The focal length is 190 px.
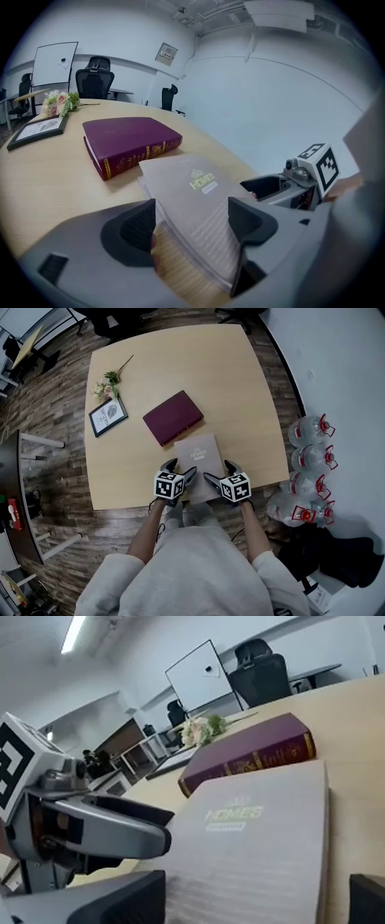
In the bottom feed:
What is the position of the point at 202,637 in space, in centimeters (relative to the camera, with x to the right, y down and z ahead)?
(3.4, -211.9, 279.2)

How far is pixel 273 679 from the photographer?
132.1 cm

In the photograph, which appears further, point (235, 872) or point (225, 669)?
point (225, 669)

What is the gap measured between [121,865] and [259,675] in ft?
4.995

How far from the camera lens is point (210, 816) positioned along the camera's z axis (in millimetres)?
186

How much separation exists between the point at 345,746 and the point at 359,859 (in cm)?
19.3

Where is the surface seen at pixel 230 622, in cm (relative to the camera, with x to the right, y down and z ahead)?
(41.0, -214.5, 237.2)

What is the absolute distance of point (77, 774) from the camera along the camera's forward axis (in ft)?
0.670

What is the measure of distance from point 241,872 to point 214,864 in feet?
0.081

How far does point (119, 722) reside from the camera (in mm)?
5720

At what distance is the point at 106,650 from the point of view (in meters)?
4.256

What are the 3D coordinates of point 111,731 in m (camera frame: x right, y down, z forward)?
(-2.668, -1.240, 6.337)

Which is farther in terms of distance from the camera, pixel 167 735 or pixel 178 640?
pixel 167 735

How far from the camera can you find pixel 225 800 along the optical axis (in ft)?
0.649

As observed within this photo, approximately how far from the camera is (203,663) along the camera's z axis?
113.19 inches

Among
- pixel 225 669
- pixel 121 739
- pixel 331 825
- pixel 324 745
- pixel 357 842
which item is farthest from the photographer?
pixel 121 739

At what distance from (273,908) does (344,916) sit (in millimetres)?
51

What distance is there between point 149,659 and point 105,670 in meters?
1.448

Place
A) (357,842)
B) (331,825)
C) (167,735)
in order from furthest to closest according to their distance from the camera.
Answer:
(167,735), (331,825), (357,842)

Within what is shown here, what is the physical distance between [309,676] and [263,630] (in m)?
1.120

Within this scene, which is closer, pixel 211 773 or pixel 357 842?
pixel 357 842

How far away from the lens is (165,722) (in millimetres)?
4551

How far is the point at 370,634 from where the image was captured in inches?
51.32
